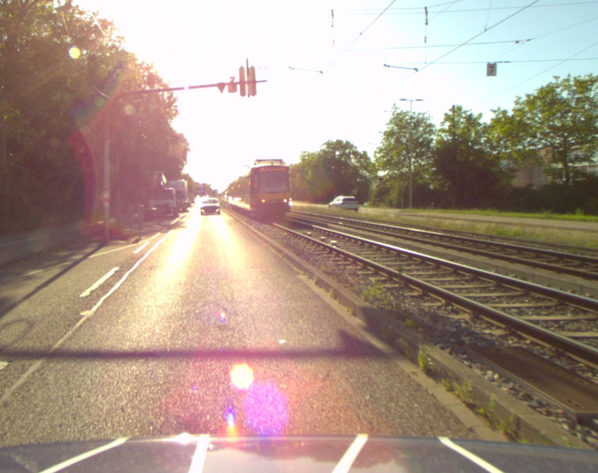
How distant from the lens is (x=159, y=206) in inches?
1434

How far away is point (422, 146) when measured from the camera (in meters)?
61.1

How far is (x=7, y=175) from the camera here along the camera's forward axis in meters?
18.4

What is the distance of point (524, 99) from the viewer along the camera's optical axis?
43.0 m

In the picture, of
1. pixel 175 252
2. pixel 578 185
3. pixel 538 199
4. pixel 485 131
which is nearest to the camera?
pixel 175 252

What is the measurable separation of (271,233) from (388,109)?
51219mm

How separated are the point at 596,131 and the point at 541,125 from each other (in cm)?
429

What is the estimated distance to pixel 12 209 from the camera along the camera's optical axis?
19.3m

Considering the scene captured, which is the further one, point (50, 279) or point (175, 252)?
point (175, 252)

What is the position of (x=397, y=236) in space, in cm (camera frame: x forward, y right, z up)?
(1695, 308, 5)

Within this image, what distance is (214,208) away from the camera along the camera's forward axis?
41.3 metres

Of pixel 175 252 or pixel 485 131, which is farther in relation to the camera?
pixel 485 131

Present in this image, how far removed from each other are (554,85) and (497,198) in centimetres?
1230

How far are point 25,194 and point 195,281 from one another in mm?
15654

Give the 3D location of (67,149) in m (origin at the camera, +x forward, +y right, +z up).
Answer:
(30.26, -16.56, 6.15)

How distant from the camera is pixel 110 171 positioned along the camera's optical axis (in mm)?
41728

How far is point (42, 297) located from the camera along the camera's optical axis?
7.49 meters

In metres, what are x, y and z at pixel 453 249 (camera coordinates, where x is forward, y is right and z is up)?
(13.39, 3.82, -0.30)

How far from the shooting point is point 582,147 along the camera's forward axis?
132 ft

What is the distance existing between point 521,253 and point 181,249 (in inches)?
364

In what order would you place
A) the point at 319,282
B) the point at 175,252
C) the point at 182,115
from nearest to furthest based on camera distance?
1. the point at 319,282
2. the point at 175,252
3. the point at 182,115

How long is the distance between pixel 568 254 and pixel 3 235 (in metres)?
18.4

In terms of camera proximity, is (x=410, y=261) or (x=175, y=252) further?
(x=175, y=252)
